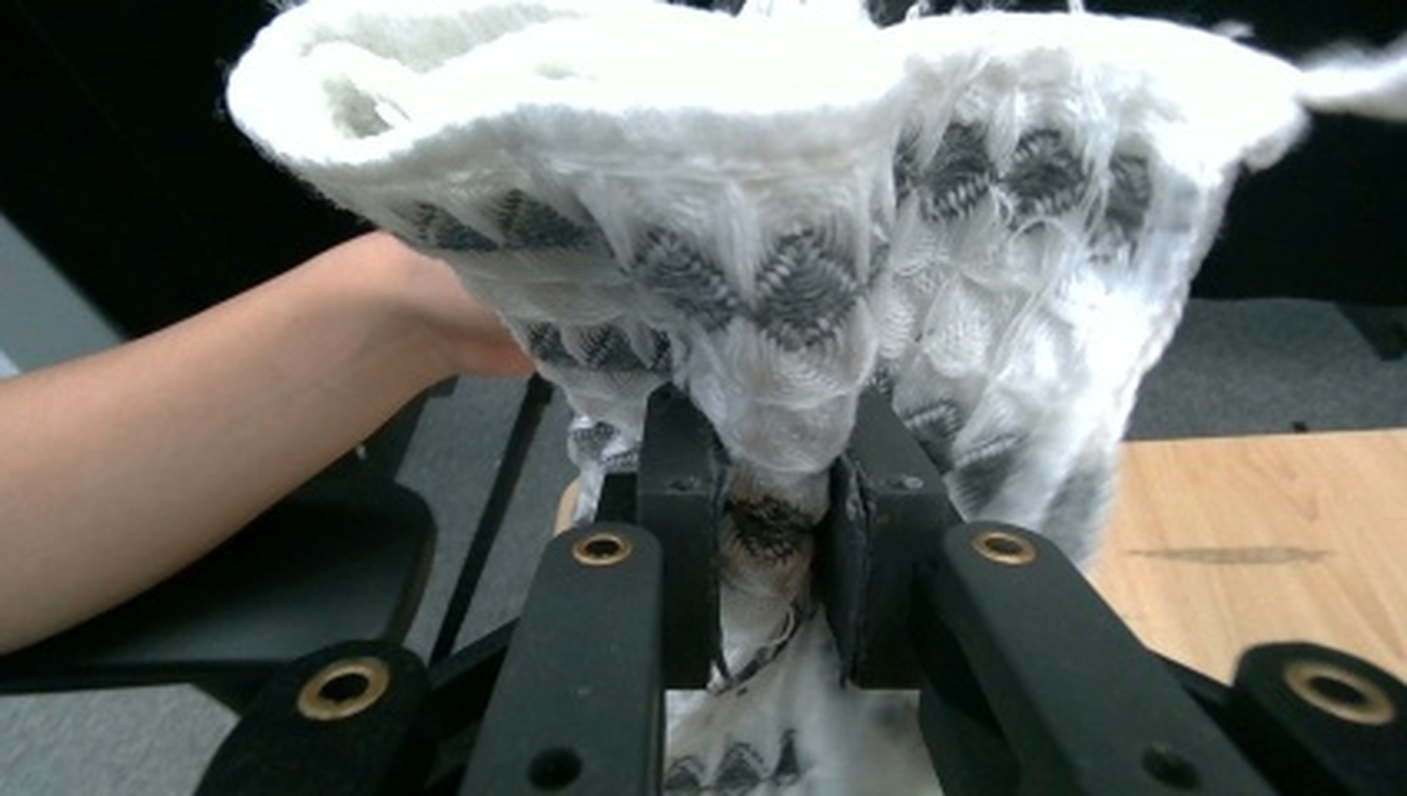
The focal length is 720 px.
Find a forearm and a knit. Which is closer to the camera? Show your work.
Forearm: at (200, 449), depth ≈ 24.5 cm
Knit: at (798, 200), depth ≈ 6.3 cm
Compare the depths: 6.3 < 24.5
Closer to the camera: knit
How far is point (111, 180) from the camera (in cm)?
80.9
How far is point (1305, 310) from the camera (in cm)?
126.2
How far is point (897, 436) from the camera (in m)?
0.08
